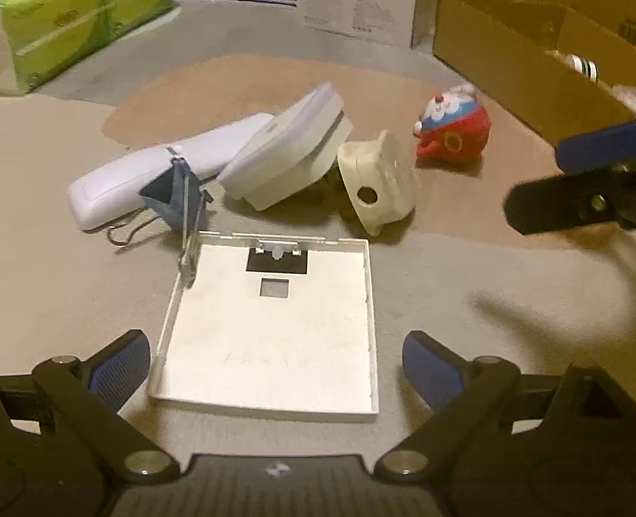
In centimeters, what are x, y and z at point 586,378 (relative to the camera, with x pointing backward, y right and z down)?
(-8.2, 5.9, 2.7)

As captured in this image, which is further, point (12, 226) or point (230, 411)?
point (12, 226)

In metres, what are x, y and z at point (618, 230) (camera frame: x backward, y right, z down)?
(-0.241, 0.199, -0.014)

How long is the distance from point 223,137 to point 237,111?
2.33 inches

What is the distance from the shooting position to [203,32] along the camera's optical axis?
0.417 m

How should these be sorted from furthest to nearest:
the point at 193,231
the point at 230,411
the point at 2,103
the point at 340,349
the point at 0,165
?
the point at 2,103 → the point at 0,165 → the point at 193,231 → the point at 340,349 → the point at 230,411

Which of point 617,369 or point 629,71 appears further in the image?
point 629,71

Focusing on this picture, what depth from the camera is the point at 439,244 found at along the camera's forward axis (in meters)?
0.224

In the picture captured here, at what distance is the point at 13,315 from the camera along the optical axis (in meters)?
0.175

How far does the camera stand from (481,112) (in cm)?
24.7

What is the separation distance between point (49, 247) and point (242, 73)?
222 millimetres

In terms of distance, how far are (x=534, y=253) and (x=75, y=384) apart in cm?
22.5

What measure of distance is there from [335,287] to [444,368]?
96 millimetres

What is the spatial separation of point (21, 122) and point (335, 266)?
28.8 cm

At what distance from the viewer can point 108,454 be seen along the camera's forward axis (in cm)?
6.0

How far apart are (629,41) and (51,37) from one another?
2.174 feet

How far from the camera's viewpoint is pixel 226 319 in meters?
0.185

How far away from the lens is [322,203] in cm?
23.9

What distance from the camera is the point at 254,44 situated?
15.51 inches

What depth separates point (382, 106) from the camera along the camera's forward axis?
318mm

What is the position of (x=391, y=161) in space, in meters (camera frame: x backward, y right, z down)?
(-0.212, 0.037, -0.047)

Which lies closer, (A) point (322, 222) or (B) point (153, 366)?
(B) point (153, 366)

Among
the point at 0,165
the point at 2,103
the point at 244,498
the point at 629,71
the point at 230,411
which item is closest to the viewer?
the point at 244,498
